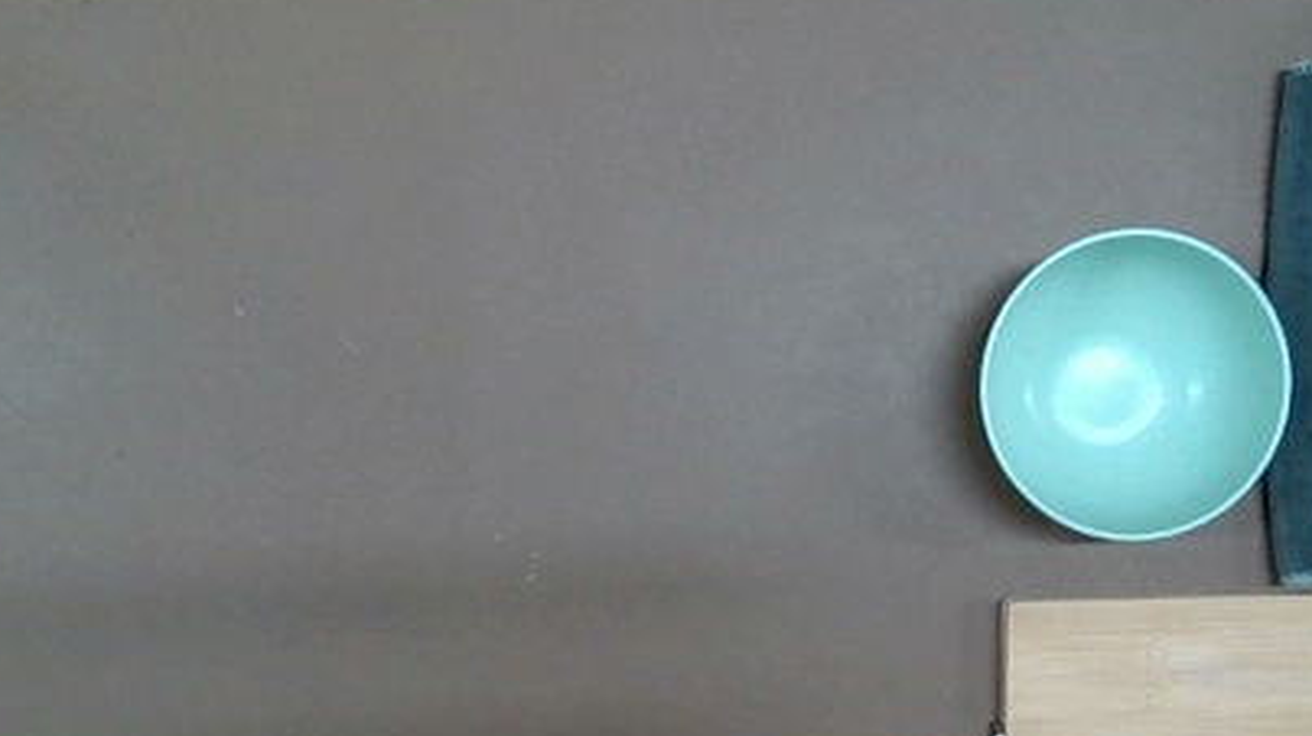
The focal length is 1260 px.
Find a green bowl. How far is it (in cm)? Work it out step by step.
Pixel: (1137, 369)
Edge pixels: (981, 384), (1290, 384)
Size in pixels = 1290 - 981 = 309 px
Real size: about 13.2 cm
Distance = focal length * real size / size in pixels = 1260 * 13.2 / 309 = 53.8 cm
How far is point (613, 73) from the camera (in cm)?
58.4
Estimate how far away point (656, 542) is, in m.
0.603
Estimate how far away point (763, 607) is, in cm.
60.4
